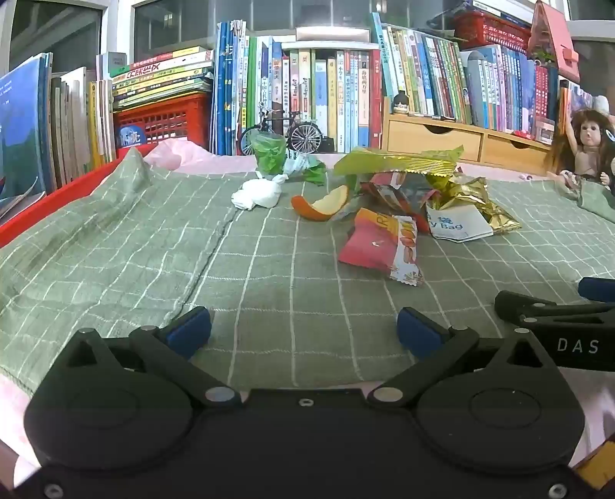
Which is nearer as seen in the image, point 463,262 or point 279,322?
point 279,322

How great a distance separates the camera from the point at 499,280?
0.183 m

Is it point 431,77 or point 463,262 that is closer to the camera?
point 463,262

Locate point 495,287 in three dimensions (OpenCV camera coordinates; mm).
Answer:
(139, 33, 175)

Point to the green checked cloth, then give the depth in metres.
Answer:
[154, 250], 0.213 metres

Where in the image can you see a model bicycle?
(285, 133)

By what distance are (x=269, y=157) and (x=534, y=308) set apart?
0.295 m

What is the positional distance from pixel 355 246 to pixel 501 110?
635 millimetres

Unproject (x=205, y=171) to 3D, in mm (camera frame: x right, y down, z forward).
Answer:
(-164, -116, 445)

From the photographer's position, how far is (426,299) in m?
0.168

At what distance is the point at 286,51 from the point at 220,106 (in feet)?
0.590

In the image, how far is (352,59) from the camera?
512 millimetres

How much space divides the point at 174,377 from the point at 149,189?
32.1 cm

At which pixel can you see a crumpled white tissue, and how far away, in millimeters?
(258, 194), 277 millimeters

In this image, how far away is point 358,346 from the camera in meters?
0.139

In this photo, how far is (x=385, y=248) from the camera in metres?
0.188

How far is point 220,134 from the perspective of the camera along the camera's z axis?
54.5cm

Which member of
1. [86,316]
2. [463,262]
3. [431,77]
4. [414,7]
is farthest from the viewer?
[414,7]

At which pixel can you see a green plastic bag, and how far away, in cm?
[271,154], 31.8 cm

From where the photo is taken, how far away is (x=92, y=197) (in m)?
0.288

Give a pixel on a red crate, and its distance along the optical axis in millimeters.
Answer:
(162, 121), 505 millimeters

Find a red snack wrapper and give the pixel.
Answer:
[379,246]

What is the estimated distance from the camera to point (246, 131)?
1.804 ft
